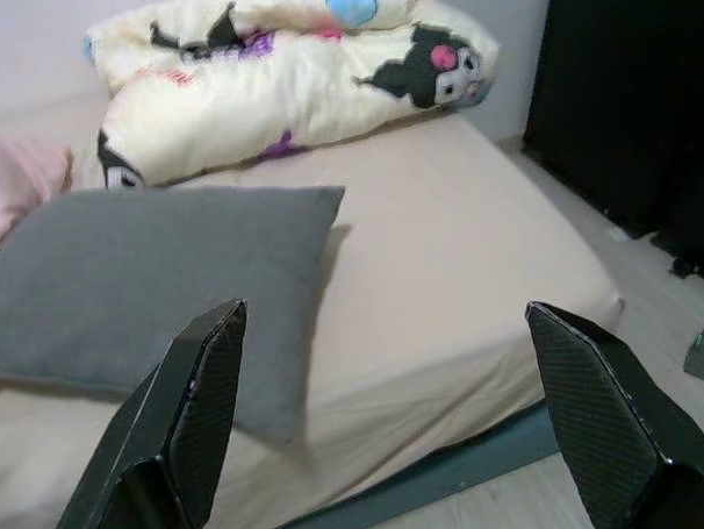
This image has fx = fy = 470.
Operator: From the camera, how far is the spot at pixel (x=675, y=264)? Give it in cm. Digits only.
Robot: 109.0
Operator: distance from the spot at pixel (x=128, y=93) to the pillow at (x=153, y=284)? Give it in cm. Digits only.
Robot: 43.0
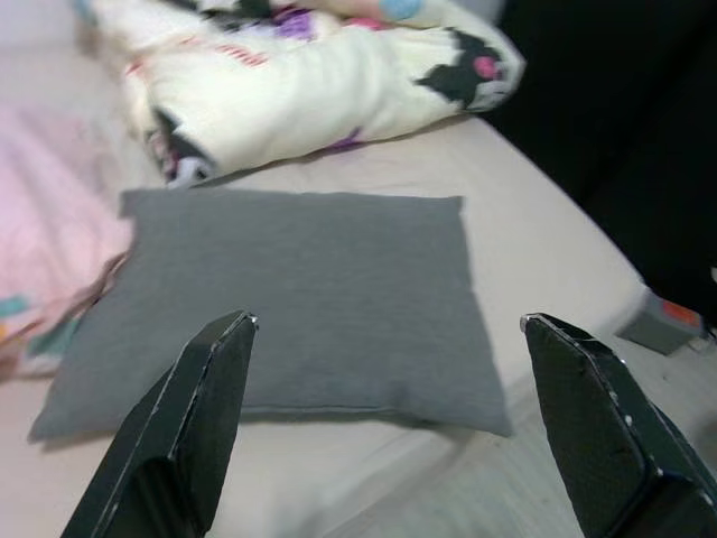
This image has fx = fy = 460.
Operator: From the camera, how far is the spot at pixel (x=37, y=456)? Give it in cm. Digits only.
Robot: 39.5
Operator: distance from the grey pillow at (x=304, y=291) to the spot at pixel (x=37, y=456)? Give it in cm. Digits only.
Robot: 26.7
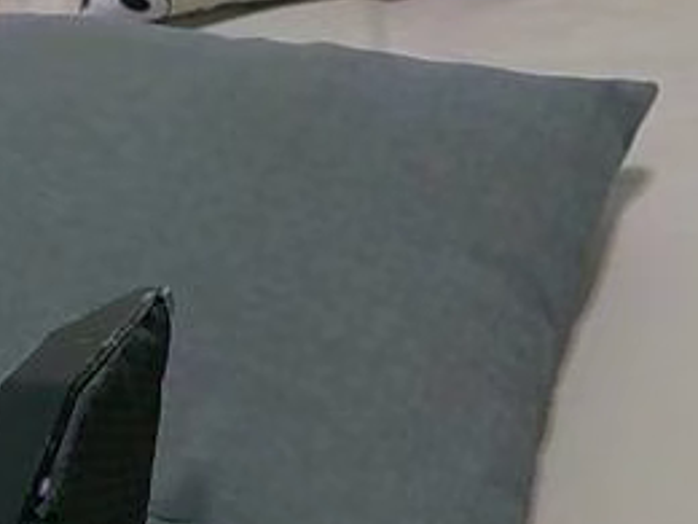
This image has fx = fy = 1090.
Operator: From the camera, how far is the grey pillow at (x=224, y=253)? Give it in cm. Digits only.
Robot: 44.3
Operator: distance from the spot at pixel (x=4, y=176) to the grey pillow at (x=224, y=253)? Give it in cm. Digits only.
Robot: 11.4
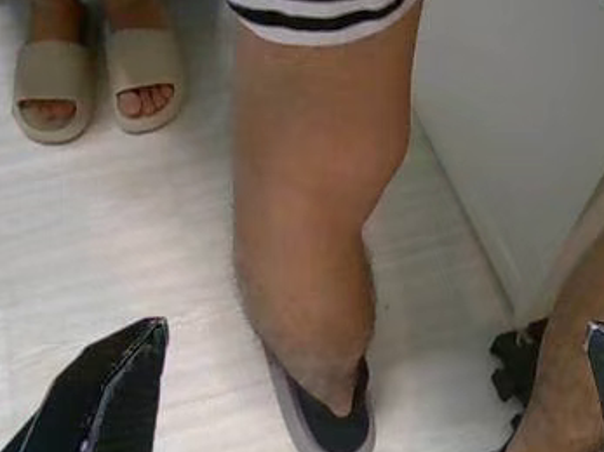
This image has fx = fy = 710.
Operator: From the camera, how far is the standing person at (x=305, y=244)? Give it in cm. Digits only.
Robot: 42.2
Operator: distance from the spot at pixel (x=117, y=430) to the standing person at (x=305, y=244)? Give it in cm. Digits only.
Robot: 33.8
